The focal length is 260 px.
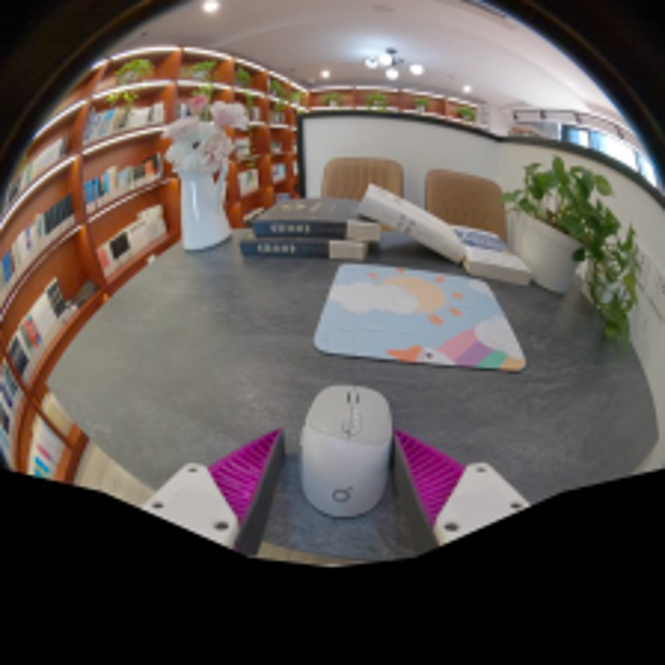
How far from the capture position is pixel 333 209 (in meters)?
0.475

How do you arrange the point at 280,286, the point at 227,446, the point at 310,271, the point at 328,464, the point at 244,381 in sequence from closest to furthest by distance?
the point at 328,464, the point at 227,446, the point at 244,381, the point at 280,286, the point at 310,271

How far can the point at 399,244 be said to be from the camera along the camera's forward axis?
1.644 feet

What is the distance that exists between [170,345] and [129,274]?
1.449 meters

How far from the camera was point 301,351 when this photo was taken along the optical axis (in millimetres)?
277

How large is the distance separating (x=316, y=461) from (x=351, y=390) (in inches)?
2.63

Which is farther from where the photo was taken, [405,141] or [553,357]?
[405,141]

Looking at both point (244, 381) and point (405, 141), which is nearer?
point (244, 381)

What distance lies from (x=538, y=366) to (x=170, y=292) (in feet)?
1.868

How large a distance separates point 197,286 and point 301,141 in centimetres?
128.3

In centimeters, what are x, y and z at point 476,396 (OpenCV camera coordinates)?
(14.2, 6.4, 22.5)

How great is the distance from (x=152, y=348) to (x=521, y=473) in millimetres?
435

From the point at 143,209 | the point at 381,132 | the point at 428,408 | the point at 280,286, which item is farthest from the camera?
the point at 143,209

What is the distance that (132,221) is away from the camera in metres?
1.285

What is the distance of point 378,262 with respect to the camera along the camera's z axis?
1.427 ft

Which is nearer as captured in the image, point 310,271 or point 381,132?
point 310,271

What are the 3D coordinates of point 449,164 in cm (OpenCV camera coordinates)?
(64.0, -91.6, 109.7)

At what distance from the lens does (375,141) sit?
1.113 m

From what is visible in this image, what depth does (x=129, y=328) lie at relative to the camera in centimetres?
31.5

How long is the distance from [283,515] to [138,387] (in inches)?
8.61

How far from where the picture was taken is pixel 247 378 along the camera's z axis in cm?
24.9

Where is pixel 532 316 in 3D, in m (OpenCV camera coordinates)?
(0.318, -0.025, 0.321)

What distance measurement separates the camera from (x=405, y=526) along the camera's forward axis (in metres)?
0.140
